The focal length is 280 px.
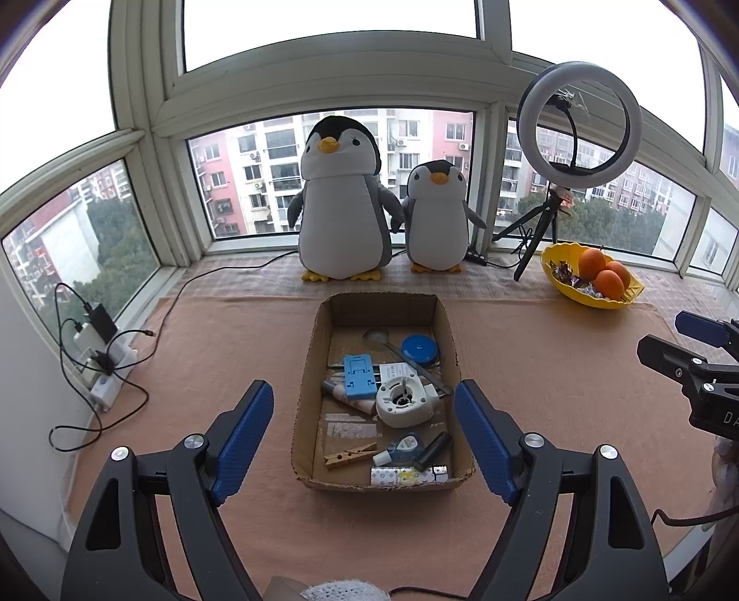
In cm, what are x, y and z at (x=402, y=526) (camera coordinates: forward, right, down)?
(22.7, 3.9, 22.5)

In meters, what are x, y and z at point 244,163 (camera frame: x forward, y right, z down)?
(0.548, -0.273, -0.328)

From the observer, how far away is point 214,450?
0.231 ft

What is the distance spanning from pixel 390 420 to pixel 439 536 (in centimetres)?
14.3

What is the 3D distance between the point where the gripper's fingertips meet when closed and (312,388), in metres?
0.209

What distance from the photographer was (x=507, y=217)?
1.932 ft

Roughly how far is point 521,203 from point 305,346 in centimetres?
56.6

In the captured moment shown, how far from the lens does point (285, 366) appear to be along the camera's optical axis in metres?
0.395

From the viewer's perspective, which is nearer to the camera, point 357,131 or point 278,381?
point 278,381

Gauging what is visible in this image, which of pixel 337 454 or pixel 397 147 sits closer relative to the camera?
pixel 337 454

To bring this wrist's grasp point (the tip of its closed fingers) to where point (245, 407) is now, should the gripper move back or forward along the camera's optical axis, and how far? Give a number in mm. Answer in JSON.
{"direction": "back", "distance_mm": 37}

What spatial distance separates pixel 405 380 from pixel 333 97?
0.486 meters

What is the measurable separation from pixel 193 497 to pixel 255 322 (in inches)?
17.30

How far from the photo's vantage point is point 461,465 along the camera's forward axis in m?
0.245

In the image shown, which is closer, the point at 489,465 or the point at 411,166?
the point at 489,465

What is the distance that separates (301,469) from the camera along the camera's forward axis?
0.243 m

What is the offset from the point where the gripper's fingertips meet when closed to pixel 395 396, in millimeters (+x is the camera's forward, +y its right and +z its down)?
(183, 36, 67)

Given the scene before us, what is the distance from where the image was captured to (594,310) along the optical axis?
0.445m

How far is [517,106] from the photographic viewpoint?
374 mm

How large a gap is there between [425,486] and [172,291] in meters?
0.636

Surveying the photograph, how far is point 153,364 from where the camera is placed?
394 mm

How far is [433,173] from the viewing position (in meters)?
0.439

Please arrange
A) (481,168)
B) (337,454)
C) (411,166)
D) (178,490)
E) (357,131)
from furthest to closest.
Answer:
(411,166), (481,168), (357,131), (337,454), (178,490)

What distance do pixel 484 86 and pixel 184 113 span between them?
1.919 feet

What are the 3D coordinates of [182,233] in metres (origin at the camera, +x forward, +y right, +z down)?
(0.589, -0.455, -0.185)

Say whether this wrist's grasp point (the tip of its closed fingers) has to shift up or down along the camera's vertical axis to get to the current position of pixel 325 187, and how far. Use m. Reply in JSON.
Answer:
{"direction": "up", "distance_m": 0.239}

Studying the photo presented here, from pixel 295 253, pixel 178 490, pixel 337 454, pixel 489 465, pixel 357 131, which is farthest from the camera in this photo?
pixel 295 253
